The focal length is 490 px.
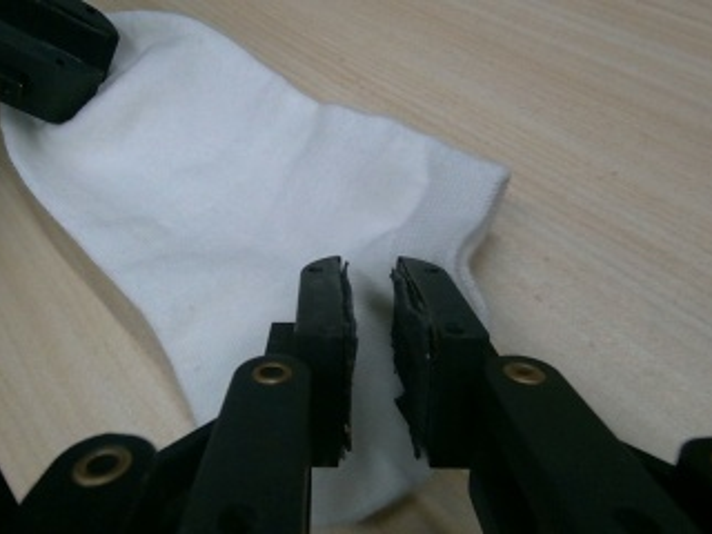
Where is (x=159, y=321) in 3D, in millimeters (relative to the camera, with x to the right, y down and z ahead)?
(-45, 12, 107)

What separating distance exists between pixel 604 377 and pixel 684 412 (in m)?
0.016

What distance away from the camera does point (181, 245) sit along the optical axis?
0.126 m

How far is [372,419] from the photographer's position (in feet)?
0.296

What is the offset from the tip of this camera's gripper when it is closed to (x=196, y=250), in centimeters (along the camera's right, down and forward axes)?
(-4.3, -1.1, 1.0)

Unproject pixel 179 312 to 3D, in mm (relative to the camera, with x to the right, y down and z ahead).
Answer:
(-41, 11, 109)

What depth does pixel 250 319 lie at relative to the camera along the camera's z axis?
105 mm

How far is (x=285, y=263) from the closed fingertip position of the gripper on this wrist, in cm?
2.0

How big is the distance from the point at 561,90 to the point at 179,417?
0.135 m

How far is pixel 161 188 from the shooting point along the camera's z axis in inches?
5.60

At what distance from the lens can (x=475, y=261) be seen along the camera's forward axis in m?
0.112

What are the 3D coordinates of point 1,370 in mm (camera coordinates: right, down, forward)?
(-101, 30, 131)

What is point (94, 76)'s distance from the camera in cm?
15.4

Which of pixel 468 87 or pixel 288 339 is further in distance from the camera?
pixel 468 87

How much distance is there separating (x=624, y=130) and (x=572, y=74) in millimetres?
24

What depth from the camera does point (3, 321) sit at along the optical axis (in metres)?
0.138

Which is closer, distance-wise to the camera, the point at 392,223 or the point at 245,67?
the point at 392,223

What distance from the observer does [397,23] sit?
166mm

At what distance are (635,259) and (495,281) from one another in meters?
0.033

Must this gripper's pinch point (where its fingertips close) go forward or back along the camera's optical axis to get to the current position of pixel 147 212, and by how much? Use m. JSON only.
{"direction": "forward", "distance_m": 0.025}

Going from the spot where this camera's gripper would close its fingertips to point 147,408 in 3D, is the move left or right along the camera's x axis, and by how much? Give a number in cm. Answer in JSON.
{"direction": "left", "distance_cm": 5.4}

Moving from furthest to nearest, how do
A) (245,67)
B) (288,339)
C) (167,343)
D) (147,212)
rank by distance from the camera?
1. (245,67)
2. (147,212)
3. (167,343)
4. (288,339)

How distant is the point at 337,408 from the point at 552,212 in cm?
8.4

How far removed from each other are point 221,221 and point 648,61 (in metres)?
0.130

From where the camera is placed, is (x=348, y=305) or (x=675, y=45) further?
(x=675, y=45)

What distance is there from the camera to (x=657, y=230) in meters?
0.121

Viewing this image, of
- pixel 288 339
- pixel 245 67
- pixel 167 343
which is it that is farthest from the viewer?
pixel 245 67
